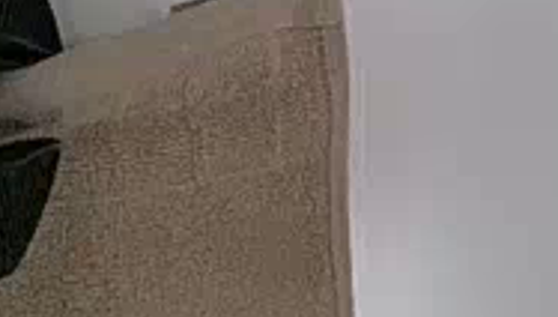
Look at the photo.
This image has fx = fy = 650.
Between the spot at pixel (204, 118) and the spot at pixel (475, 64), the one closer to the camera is the spot at pixel (204, 118).
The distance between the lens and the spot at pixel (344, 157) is 25.6 centimeters.
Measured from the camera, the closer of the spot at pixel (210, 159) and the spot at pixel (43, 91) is the spot at pixel (43, 91).
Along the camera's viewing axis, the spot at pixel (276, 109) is 23.9 centimeters out.
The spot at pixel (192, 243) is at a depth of 23.9 centimeters.
